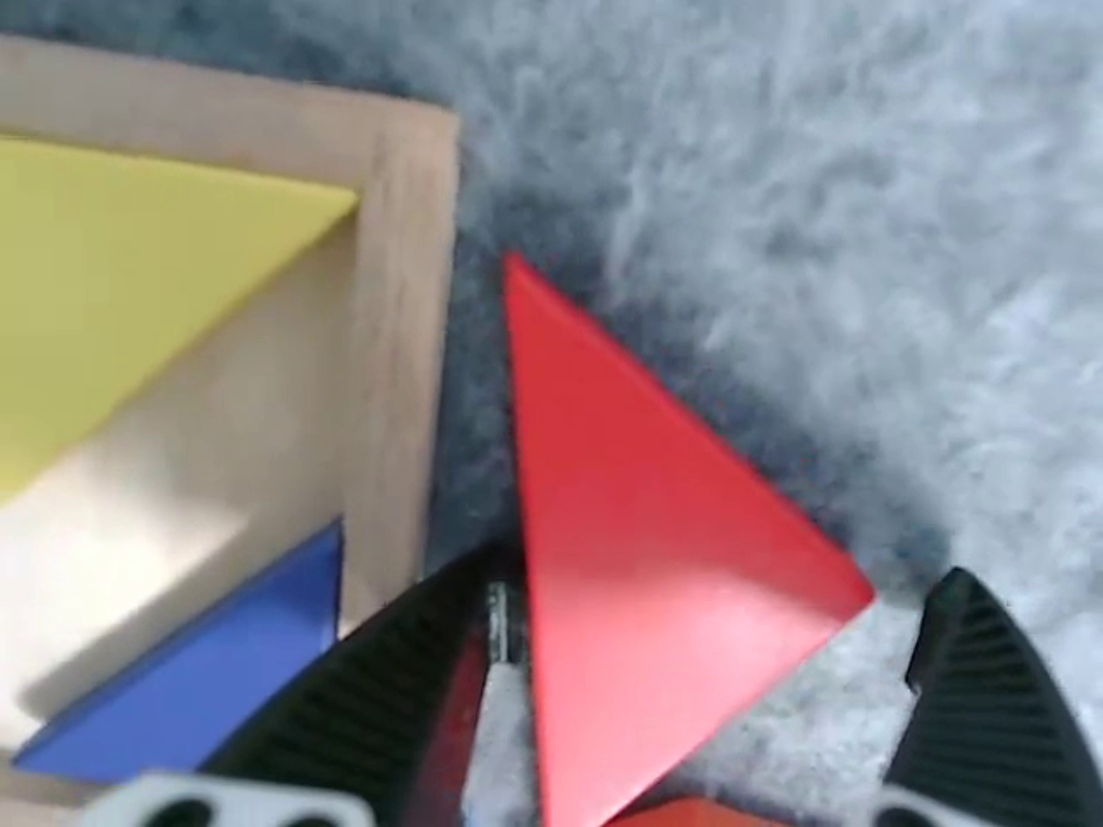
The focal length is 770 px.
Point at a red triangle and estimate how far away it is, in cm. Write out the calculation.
Location: (655, 519)
Edge pixels: (525, 543), (812, 522)
Size in pixels = sqrt((812 - 525)^2 + (543 - 522)^2) = 288 px
Real size: about 3.9 cm
Depth = focal length * real size / size in pixels = 770 * 3.9 / 288 = 10.4 cm
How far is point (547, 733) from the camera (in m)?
0.114
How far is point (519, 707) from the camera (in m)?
0.126
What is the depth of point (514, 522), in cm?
11.4
